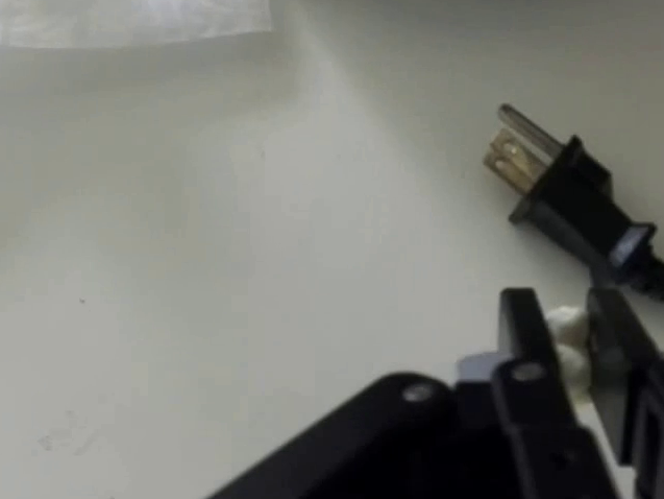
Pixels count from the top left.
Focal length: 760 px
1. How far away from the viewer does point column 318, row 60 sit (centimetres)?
Estimated at 24.5 centimetres.
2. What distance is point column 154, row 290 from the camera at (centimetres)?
Maybe 23.5 centimetres.
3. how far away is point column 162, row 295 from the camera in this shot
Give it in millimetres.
Close to 234 millimetres.
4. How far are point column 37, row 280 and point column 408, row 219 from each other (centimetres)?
Somewhere around 11.2 centimetres.
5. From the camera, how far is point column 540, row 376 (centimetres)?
12.3 centimetres from the camera.
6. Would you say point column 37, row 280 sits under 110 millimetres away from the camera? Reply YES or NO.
NO
